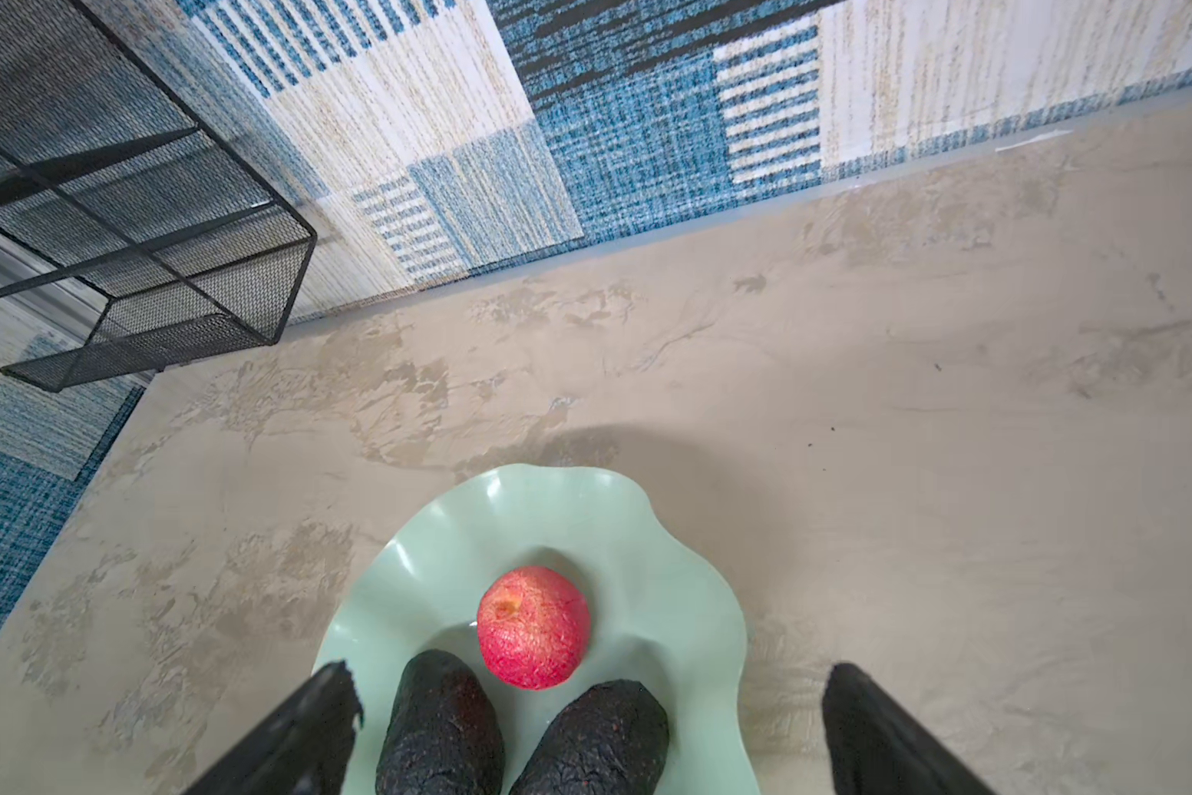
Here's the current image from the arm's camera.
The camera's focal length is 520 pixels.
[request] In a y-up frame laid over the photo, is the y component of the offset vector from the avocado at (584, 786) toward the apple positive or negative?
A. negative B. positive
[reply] B
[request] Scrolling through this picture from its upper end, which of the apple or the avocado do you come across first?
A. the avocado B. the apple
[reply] B
